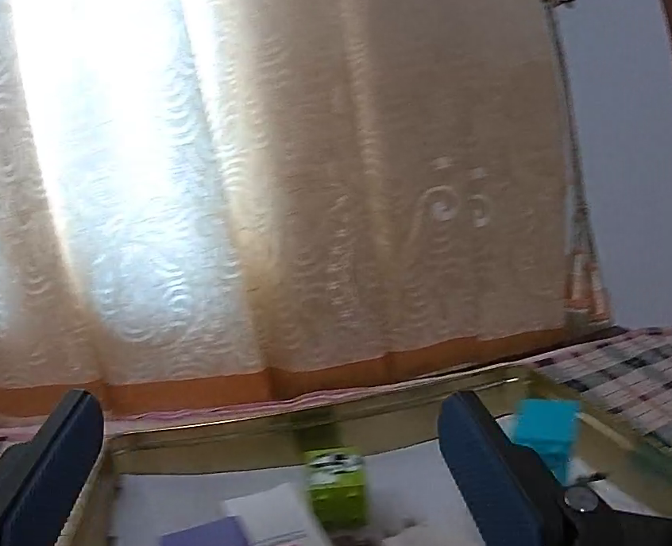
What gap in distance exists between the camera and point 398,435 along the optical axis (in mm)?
316

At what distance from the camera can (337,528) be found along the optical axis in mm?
241

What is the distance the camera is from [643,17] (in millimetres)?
519

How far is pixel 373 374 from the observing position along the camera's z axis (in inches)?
17.11

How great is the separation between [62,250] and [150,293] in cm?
8.4

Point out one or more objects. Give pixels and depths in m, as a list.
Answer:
- gold metal tray [653,451]: 0.204 m
- blue block [547,435]: 0.203 m
- white box [291,542]: 0.201 m
- green box [337,482]: 0.241 m

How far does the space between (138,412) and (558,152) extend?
46.1cm

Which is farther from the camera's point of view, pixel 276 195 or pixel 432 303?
pixel 432 303

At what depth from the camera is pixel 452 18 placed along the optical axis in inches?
14.51

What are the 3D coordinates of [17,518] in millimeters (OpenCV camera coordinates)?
(-50, 41, 59)

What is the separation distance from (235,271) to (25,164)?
19.2 centimetres

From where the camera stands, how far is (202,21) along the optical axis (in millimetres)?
358

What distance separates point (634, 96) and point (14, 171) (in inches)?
27.49

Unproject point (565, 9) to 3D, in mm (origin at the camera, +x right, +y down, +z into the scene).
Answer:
(289, -309, 480)

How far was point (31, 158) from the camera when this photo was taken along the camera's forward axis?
32.2 cm

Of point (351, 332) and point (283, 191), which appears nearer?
point (283, 191)

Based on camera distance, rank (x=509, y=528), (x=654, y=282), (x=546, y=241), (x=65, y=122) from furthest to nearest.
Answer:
(x=654, y=282)
(x=546, y=241)
(x=65, y=122)
(x=509, y=528)

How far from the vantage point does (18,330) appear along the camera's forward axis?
34.9 cm
